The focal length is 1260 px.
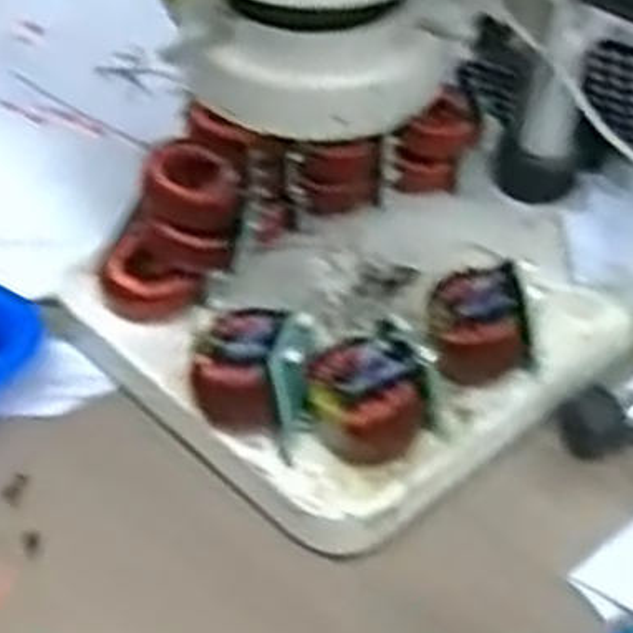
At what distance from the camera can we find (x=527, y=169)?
0.634m

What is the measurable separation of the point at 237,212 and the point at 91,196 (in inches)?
4.89

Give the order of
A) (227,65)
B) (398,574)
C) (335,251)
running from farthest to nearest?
(335,251)
(398,574)
(227,65)

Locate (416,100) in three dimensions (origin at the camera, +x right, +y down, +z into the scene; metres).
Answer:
(0.036, -0.077, 0.449)

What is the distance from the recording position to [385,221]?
2.056 ft

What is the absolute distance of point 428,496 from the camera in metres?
0.516

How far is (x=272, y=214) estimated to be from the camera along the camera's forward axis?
0.605 m

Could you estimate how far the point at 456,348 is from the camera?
530mm

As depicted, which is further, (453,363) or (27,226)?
(27,226)

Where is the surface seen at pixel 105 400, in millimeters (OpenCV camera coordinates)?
(-93, 37, 579)

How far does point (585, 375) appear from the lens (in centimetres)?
57.2

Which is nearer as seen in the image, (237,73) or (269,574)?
(237,73)

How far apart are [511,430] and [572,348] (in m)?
0.055

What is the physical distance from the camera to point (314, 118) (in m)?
0.445

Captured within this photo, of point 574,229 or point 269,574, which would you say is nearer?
point 269,574

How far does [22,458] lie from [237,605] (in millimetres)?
123

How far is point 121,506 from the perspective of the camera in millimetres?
535

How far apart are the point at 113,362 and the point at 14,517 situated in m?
0.093

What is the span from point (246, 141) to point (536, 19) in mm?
138

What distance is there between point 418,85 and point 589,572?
20.6 centimetres

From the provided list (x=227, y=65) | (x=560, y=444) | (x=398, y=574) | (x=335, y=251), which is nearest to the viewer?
(x=227, y=65)

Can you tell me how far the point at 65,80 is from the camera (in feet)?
2.163

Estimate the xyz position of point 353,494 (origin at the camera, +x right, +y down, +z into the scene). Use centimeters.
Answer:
(1.5, 7.0, 50.0)
